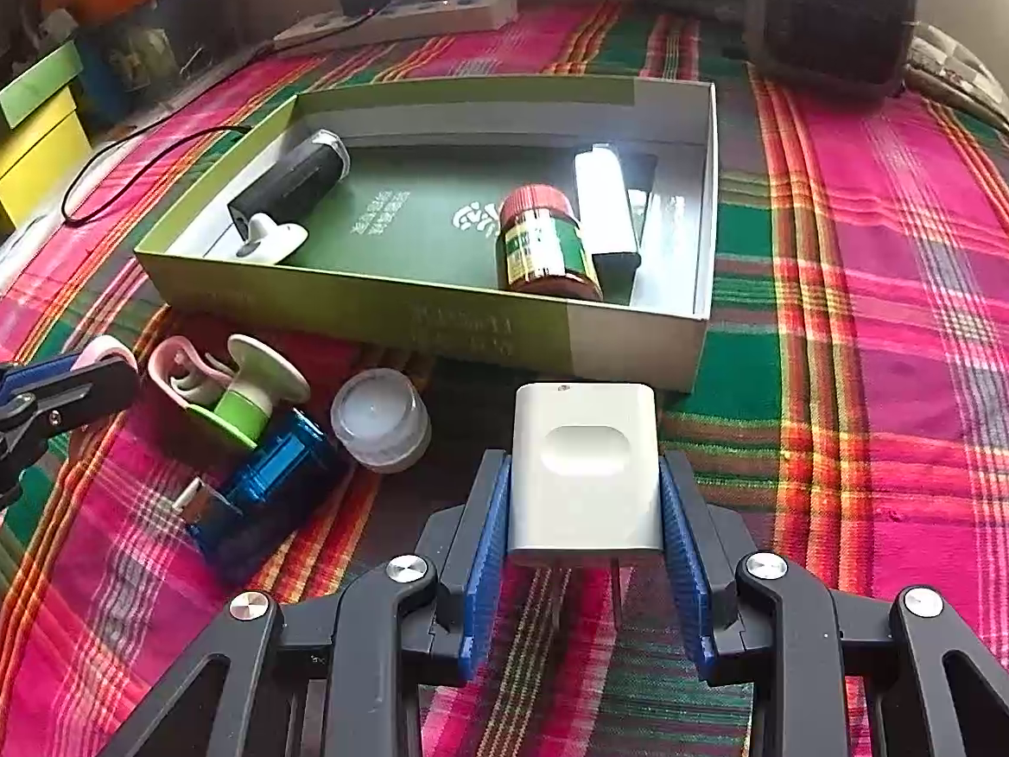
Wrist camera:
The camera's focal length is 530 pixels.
Q1. With y pointing up, when moving the mouse from the white rectangular plug-in charger at pixel x=584, y=461 to the red ribbed bottle cap at pixel x=536, y=195, is the vertical offset positive or negative?
A1. positive

Q2. Towing the white rectangular plug-in charger at pixel x=584, y=461 and the red ribbed bottle cap at pixel x=536, y=195 away from the lens together, is the white rectangular plug-in charger at pixel x=584, y=461 the trailing one?
A2. yes

